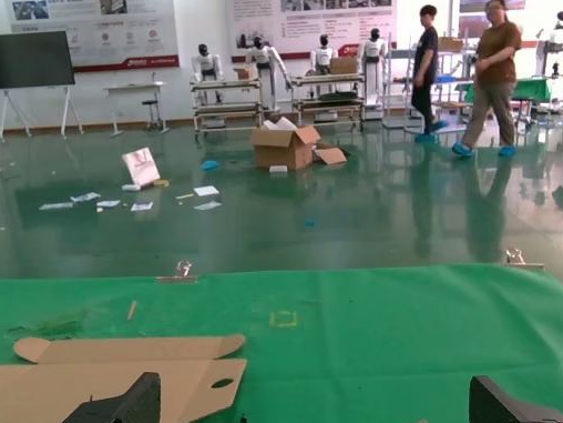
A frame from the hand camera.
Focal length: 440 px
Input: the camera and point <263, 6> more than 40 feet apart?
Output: no
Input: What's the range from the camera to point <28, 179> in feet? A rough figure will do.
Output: 16 feet
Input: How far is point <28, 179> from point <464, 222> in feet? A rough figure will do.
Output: 15 feet
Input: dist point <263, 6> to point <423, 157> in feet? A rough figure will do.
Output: 11 feet
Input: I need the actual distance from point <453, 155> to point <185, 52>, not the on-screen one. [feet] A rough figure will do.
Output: 14 feet
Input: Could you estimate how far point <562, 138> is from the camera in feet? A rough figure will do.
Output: 18 feet
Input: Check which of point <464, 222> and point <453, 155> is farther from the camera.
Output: point <453, 155>
